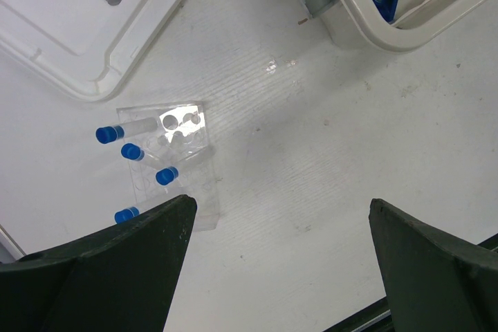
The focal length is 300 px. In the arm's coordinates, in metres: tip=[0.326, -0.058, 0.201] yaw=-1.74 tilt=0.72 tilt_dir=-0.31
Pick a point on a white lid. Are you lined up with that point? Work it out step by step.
White lid: pixel (79, 41)
Spot straight below the gripper: (268, 154)
Gap right in the image ≈ -0.185 m
Gap up in the image ≈ 0.116 m
Image right, in the arm's axes = (cos(yaw), sin(yaw)) = (cos(-1.74), sin(-1.74)) = (-0.168, -0.986)
Image up, in the arm's axes = (-sin(yaw), cos(yaw)) = (0.986, -0.168)
Move = gap right × image right + gap up × image up = -0.185 × (-0.168, -0.986) + 0.116 × (0.986, -0.168) = (0.145, 0.163) m
New position = tip + move = (0.326, -0.058) + (0.145, 0.163) = (0.471, 0.105) m
Distance to move = √(0.145² + 0.163²) = 0.218 m
Lined up (within 0.02 m)? 0.218 ≥ 0.02, so no
